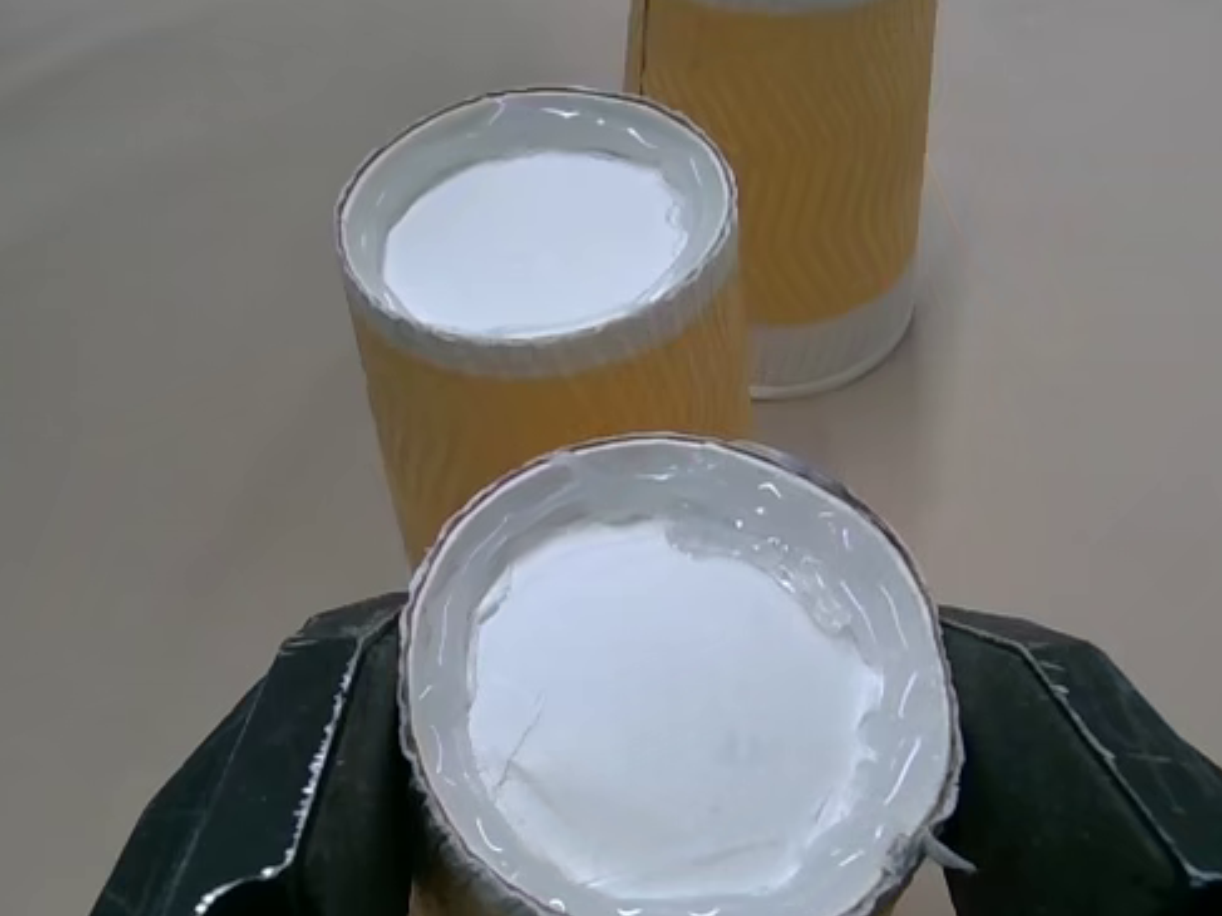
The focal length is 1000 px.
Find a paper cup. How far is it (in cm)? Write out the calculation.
Pixel: (538, 244)
Edges: (361, 348), (735, 265)
Size in pixels = sqrt((735 - 361)^2 + (348 - 265)^2) = 383 px
Actual size ≈ 5.1 cm
Depth = focal length * actual size / size in pixels = 1000 * 5.1 / 383 = 13.3 cm
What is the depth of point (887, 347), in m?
0.222
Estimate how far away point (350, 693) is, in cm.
7.7
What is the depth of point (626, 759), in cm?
8.2
